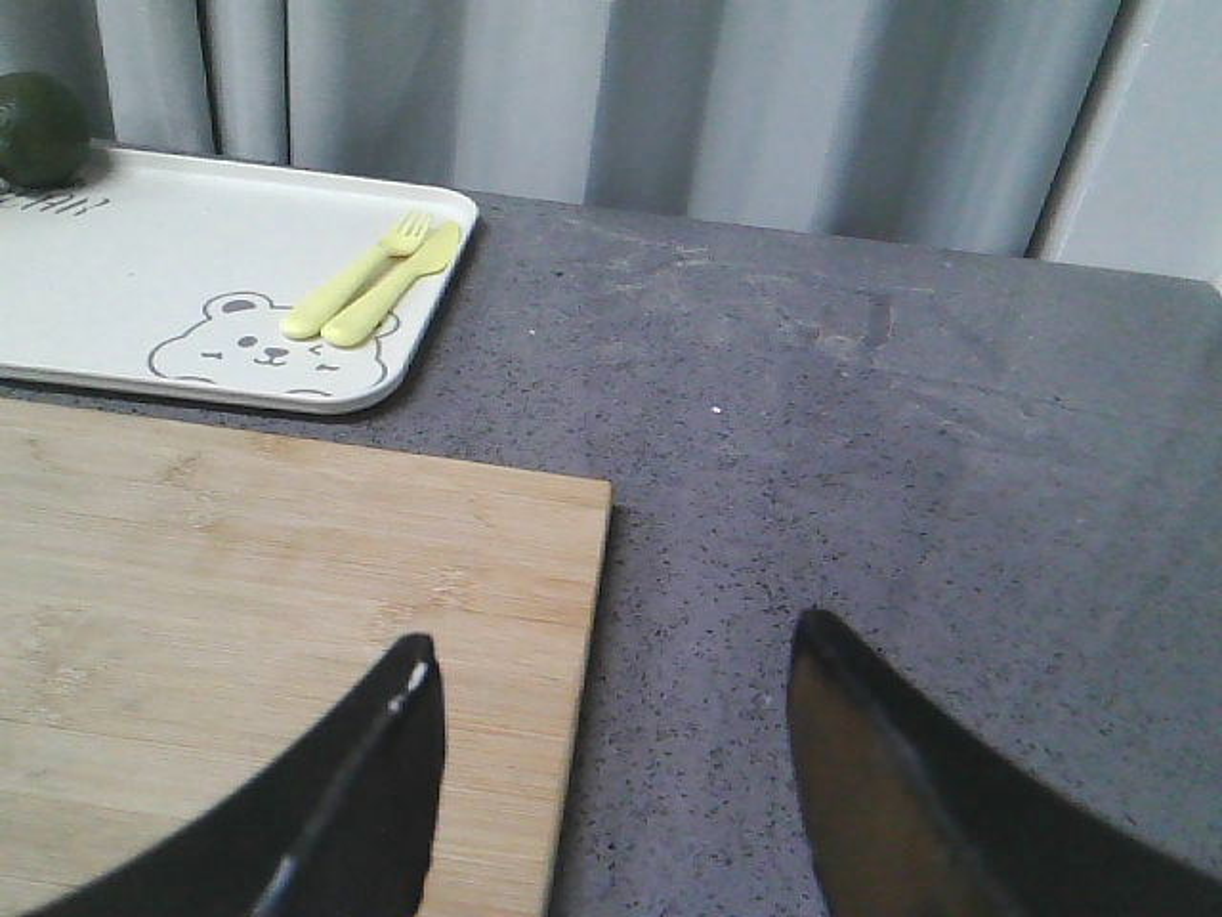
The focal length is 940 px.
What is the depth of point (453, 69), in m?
0.70
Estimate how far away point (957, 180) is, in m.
0.68
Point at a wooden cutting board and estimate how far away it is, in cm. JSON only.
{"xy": [205, 581], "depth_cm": 33.5}
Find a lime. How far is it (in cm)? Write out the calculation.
Position in the image: (44, 128)
Endpoints: (44, 75), (44, 186)
Apparent span = 186 − 75 = 111 px
True span ≈ 6.8 cm
Depth = focal length × true span ÷ apparent span = 940 × 6.8 ÷ 111 = 57.6 cm
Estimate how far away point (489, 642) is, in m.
0.32
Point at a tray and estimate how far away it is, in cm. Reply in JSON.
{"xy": [149, 277], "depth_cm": 53.1}
